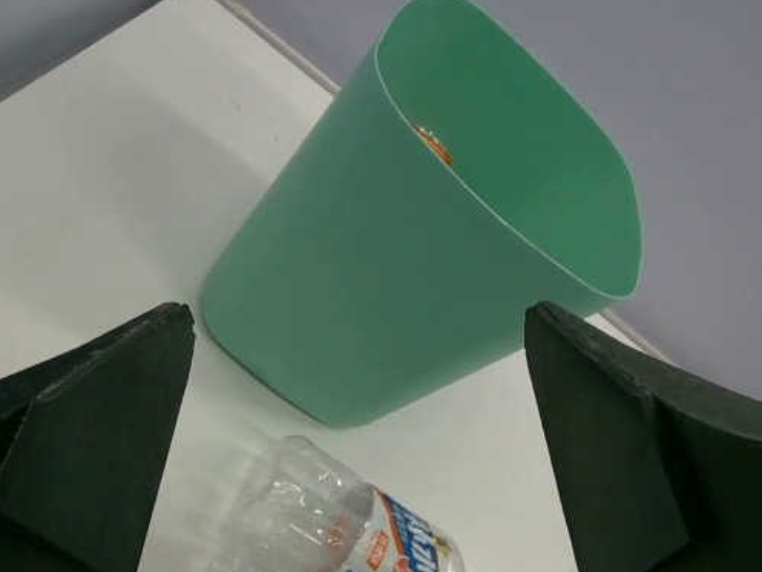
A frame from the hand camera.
(1) Give the distance from the end effector fingertips to the bottle at (322, 539).
Solution: 28.1 centimeters.
